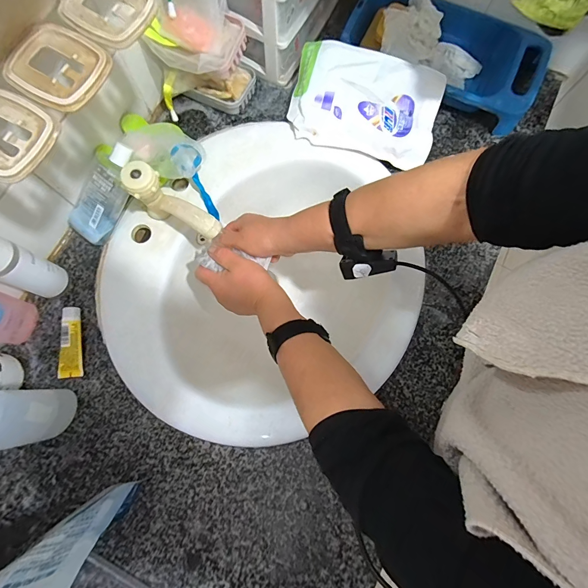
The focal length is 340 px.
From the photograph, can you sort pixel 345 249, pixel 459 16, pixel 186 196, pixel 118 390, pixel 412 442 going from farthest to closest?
1. pixel 459 16
2. pixel 186 196
3. pixel 118 390
4. pixel 345 249
5. pixel 412 442

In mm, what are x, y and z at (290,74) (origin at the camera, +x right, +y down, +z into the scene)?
(-6, -380, 589)

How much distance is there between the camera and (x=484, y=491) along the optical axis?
19.7cm

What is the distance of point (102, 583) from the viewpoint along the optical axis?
1.326 ft

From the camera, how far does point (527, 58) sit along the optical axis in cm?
58.1

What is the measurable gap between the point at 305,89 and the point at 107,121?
0.302 metres

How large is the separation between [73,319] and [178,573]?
13.70 inches

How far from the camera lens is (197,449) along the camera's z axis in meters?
0.442

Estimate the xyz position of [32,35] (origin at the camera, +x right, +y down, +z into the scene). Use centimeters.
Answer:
(-22.3, -22.0, 28.9)

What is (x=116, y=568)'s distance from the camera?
1.311 ft

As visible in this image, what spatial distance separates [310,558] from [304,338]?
0.278 meters

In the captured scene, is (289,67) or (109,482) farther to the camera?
(289,67)

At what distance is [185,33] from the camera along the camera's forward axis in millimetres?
465

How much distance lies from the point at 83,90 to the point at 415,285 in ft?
1.430

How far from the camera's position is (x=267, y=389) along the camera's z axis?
1.626 feet

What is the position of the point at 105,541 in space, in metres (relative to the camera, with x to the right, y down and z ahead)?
(-0.229, 0.301, 0.414)

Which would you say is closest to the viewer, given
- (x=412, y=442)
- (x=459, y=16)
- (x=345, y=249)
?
(x=412, y=442)

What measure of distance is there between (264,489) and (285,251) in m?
0.305

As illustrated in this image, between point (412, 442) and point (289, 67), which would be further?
point (289, 67)

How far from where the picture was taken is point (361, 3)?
1.873ft

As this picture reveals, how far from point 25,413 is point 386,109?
24.60 inches

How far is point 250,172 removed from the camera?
547 mm
